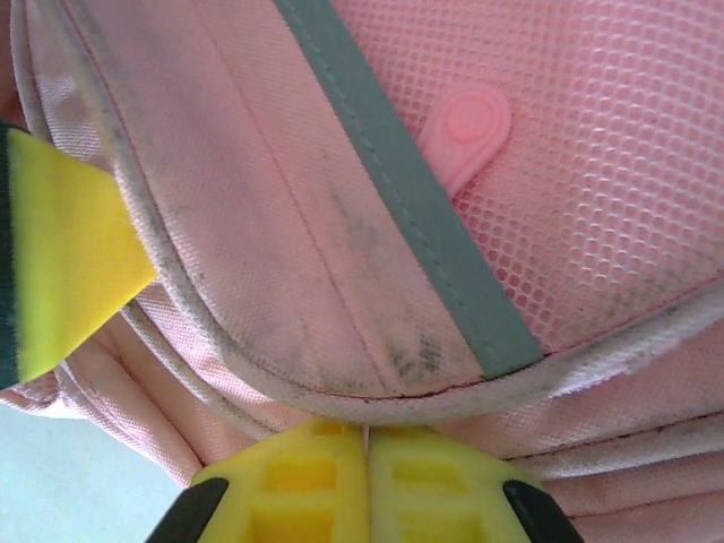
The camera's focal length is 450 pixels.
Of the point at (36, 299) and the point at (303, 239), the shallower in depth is the point at (36, 299).
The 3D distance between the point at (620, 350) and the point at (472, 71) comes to 2.0 inches.
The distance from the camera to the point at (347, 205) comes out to 3.2 inches.
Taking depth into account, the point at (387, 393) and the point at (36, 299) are 2.1 inches apart.
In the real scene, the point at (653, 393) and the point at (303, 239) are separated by 2.6 inches, point to point.
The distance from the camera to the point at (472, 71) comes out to 3.0 inches.
